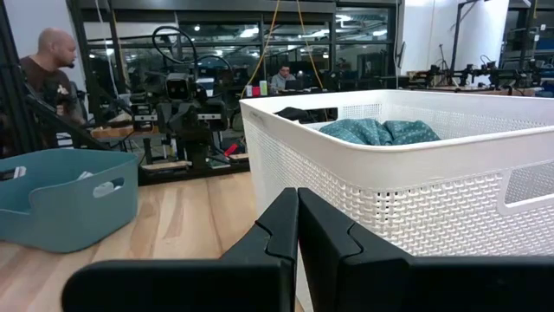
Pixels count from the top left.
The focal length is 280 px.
Estimate the true distance between the spot at (127, 191) and the spot at (48, 142). Tell me briefly. About 0.30 metres.
What is the distance between the camera and the spot at (338, 49)? Answer in a sentence. The camera is 4.15 metres from the spot at (338, 49).
How far away from the viewer does the spot at (41, 12) sit? Tell me briefly. Around 2.82 metres.
How far into the scene is the spot at (350, 19), counting from the camera? Tell me briefly. Somewhere near 4.08 metres.
